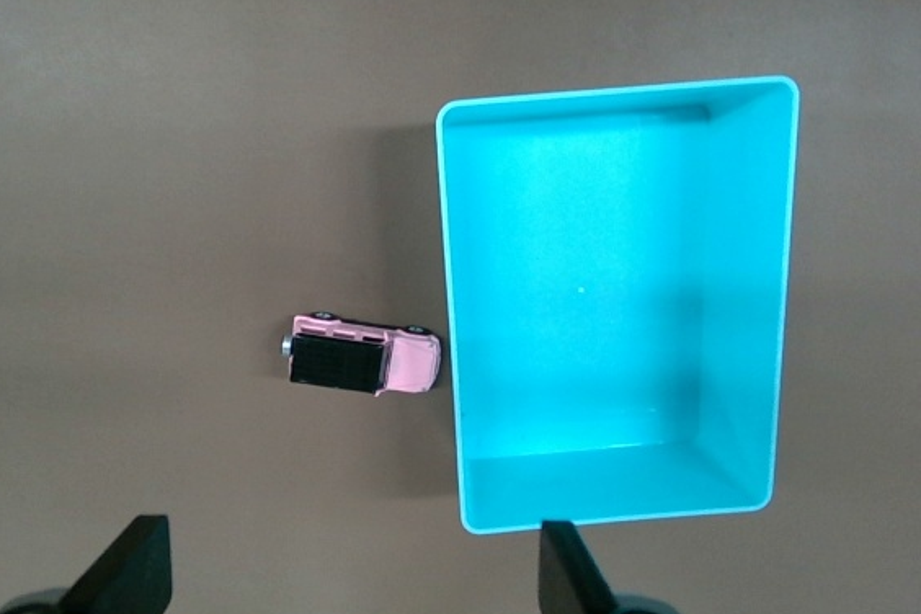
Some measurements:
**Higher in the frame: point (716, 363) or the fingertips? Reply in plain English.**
In the frame, point (716, 363) appears higher than the fingertips.

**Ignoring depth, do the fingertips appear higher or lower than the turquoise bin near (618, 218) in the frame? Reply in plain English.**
The fingertips are lower in the frame.

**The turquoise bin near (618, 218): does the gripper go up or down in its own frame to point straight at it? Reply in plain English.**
In the gripper's frame, pointing straight at the turquoise bin near (618, 218) requires the gripper to move up.

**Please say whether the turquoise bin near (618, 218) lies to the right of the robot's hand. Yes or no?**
yes

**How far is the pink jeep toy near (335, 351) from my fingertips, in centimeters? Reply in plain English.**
The straight-line distance between the gripper tips and the pink jeep toy near (335, 351) is 34.6cm.

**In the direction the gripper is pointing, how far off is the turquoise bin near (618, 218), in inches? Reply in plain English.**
Projected onto the approach axis, the distance from the fingertips to the turquoise bin near (618, 218) comes to 14.8in.

